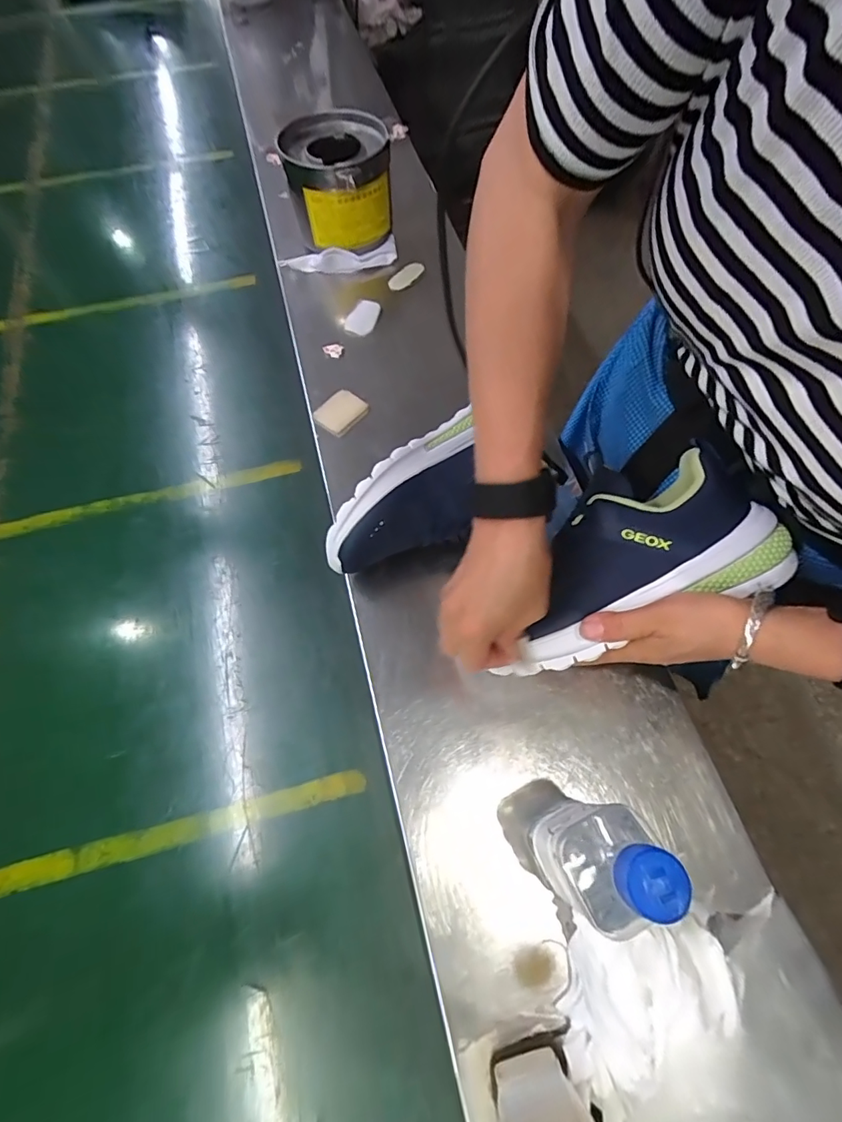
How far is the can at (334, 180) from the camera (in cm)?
65.7
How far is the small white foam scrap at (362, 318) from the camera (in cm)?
63.2
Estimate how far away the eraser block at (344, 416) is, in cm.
56.2
